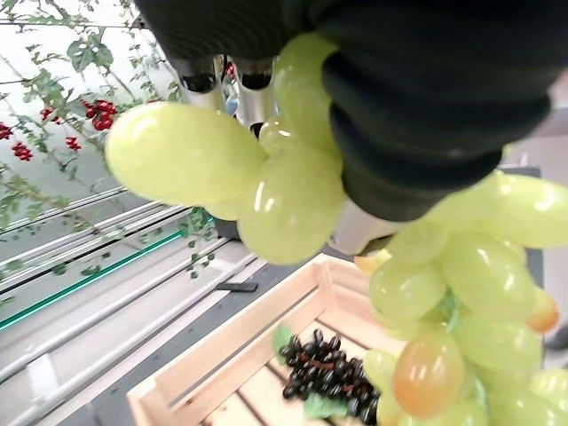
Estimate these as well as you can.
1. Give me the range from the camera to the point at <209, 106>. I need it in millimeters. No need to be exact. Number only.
111
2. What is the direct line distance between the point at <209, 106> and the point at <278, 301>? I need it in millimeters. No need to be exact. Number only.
452
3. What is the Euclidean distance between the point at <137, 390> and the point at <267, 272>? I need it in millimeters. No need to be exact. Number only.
417
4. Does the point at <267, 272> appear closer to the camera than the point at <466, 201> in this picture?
No.
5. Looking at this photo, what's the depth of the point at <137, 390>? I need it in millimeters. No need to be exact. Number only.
367
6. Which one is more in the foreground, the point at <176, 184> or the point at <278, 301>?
point at <176, 184>
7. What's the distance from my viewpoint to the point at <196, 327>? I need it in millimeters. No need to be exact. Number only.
617
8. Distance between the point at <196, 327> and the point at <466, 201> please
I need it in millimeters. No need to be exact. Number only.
634
